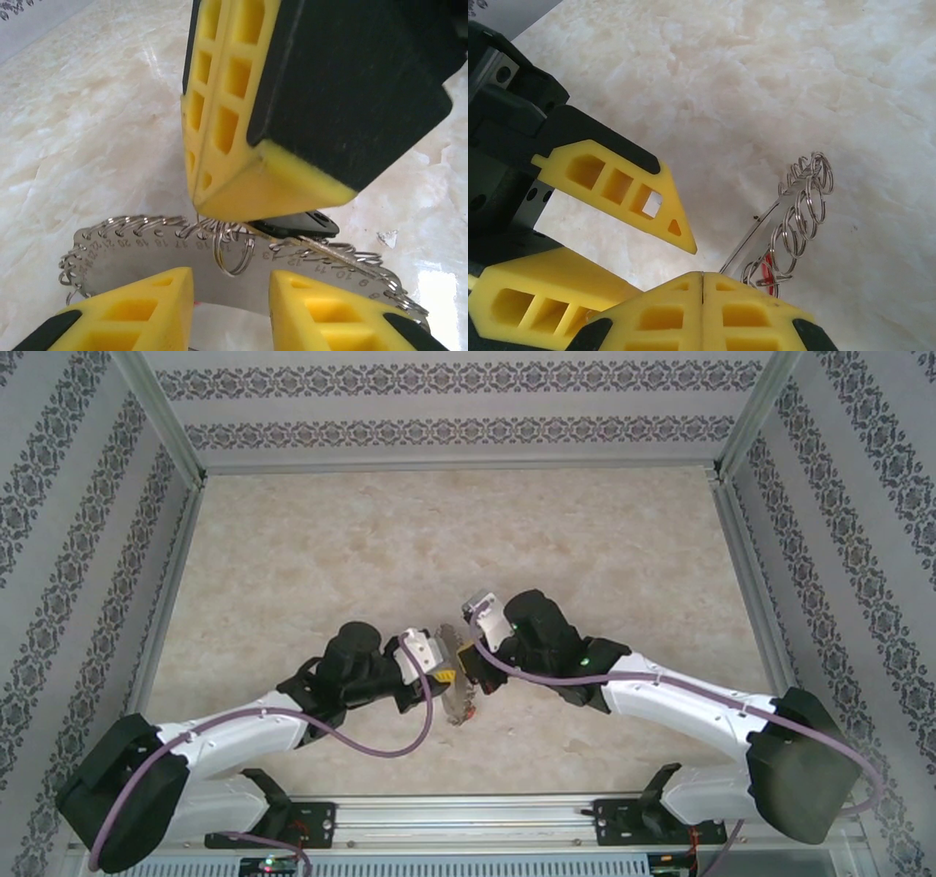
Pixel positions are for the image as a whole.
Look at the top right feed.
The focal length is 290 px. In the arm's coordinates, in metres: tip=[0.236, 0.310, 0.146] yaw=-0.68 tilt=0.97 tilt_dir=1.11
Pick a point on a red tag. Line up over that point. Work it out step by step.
Red tag: pixel (766, 268)
Spot straight below the gripper: (758, 309)
Offset right in the image ≈ 0.009 m
Offset up in the image ≈ 0.029 m
Image right, in the arm's axes = (cos(yaw), sin(yaw)) = (cos(-0.68), sin(-0.68)) = (0.778, -0.629)
Image up, in the arm's axes = (-sin(yaw), cos(yaw)) = (0.629, 0.778)
Move = offset right × image right + offset up × image up = 0.009 × (0.778, -0.629) + 0.029 × (0.629, 0.778) = (0.025, 0.017) m
Target = tip + move = (0.236, 0.310) + (0.025, 0.017) = (0.261, 0.327) m
Distance to move = √(0.025² + 0.017²) = 0.030 m
Already lined up (within 0.02 m)? 0.030 ≥ 0.02, so no
